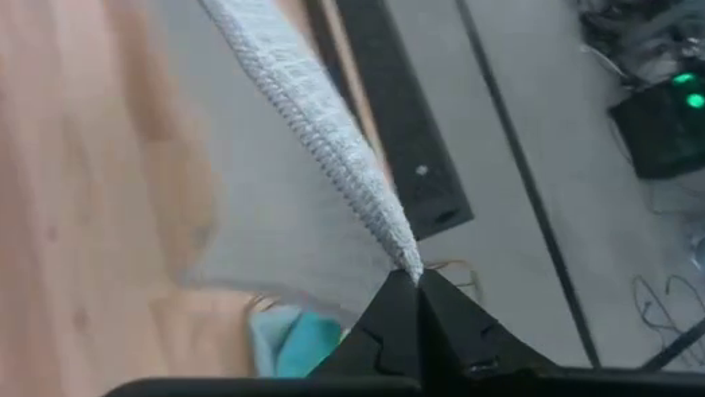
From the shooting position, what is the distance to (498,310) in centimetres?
164.4

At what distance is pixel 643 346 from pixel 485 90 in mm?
1423

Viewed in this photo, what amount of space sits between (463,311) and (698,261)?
10.148 feet

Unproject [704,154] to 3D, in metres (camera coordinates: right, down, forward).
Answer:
(1.784, -0.226, 2.146)

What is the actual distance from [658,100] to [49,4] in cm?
267.8

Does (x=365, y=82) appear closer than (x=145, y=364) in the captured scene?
No

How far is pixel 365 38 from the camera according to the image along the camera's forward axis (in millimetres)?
962

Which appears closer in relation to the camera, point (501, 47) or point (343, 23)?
point (343, 23)

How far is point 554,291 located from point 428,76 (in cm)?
106.5

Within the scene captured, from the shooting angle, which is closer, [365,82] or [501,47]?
[365,82]

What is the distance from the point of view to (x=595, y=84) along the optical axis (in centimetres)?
247.1

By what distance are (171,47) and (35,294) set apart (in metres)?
0.27

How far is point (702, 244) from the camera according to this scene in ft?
7.96

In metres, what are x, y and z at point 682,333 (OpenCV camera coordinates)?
(1.706, 0.694, 2.160)

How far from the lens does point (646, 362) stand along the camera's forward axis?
6.437 feet

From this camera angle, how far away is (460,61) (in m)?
1.99

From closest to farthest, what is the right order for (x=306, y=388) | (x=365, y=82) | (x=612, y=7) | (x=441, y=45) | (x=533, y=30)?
(x=306, y=388)
(x=365, y=82)
(x=441, y=45)
(x=533, y=30)
(x=612, y=7)

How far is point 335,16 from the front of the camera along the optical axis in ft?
1.85

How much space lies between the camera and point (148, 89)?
0.44 metres

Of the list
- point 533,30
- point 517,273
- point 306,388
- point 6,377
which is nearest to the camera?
point 306,388

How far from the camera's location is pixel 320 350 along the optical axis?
36.6 centimetres

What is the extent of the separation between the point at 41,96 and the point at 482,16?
2150 millimetres

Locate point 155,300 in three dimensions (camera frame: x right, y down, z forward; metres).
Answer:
(-0.175, 0.091, 0.388)
